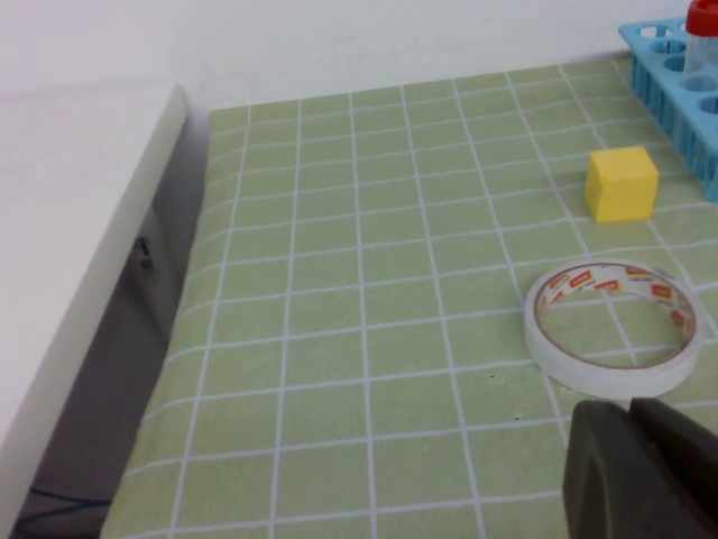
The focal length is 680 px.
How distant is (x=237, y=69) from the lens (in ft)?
2.301

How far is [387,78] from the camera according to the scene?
0.707 m

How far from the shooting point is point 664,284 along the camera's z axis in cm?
41.0

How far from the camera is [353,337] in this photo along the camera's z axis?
1.422 ft

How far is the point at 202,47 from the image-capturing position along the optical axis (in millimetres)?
687

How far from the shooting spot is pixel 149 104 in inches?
25.93

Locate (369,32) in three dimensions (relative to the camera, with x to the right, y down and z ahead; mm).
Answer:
(8, -242, 676)

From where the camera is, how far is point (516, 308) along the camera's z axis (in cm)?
43.4

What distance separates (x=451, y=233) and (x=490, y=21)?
0.910ft

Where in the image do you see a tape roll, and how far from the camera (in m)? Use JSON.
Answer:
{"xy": [611, 377], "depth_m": 0.363}

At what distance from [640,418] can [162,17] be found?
66.9 cm

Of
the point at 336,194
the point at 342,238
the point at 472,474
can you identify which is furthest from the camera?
the point at 336,194

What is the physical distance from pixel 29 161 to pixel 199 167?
20.0cm

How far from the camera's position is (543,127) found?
1.999ft

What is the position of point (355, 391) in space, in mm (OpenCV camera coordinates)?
(-4, 67, 398)

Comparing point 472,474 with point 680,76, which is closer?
point 472,474

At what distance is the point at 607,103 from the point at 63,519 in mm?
917

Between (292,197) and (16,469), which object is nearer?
(16,469)
